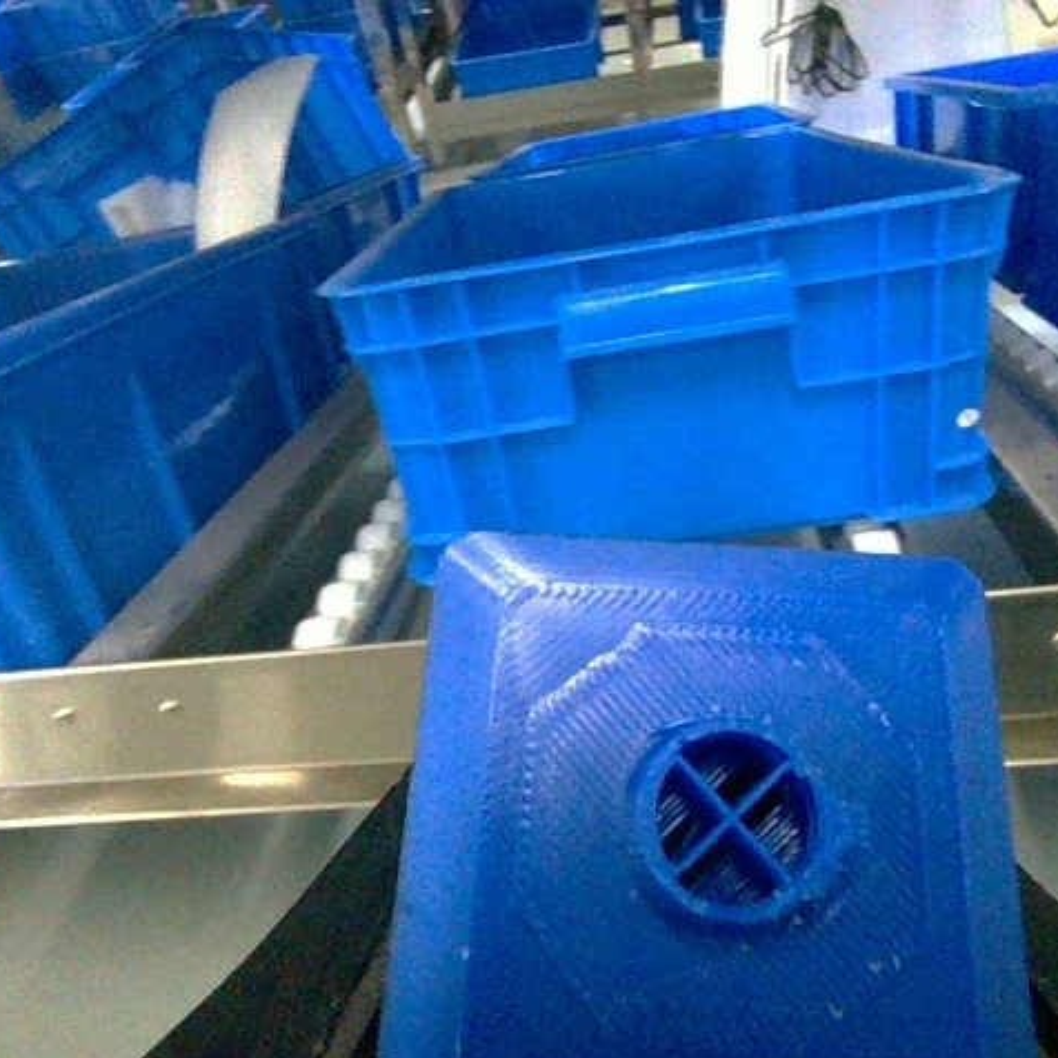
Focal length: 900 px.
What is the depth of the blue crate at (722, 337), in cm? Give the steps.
Real size ≈ 28.5 cm
Endpoints: (371, 383), (986, 303)
Size in the image = sqrt((986 - 371)^2 + (383 - 303)^2) = 620 px
Distance from the camera = focal length * real size / size in the image = 900 * 28.5 / 620 = 41.4 cm
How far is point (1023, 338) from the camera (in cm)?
71.2
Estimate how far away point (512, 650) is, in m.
0.064
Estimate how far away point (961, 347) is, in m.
0.416
